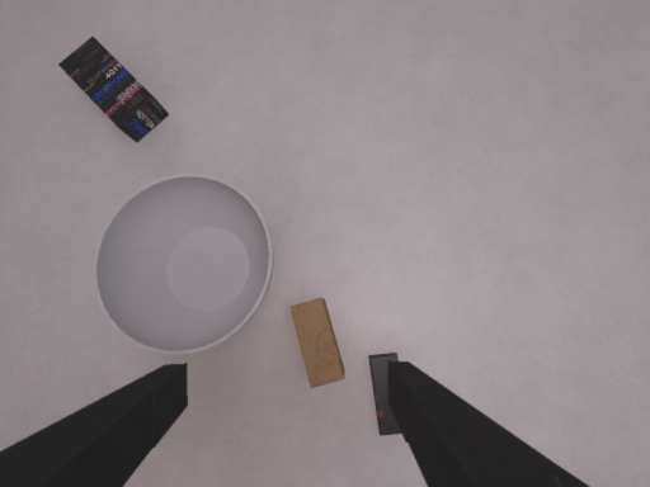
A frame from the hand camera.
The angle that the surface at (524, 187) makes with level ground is 0 degrees.
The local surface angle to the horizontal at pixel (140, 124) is 90 degrees.
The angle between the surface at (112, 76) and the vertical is 90 degrees.
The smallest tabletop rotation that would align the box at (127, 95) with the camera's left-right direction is 45 degrees.
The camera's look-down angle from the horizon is 78 degrees.
